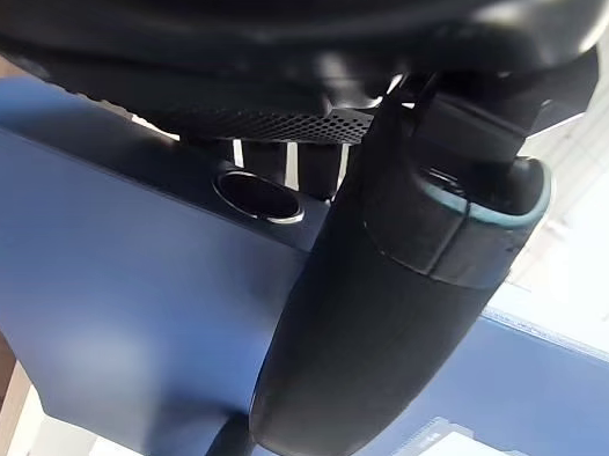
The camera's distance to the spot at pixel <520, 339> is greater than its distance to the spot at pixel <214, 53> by 5.3 cm.
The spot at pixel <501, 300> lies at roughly 10.1 cm from the camera.
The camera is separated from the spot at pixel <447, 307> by 6.0 cm.
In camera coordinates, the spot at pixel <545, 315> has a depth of 10.2 cm.
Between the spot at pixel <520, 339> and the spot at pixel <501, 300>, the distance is 1.4 cm.
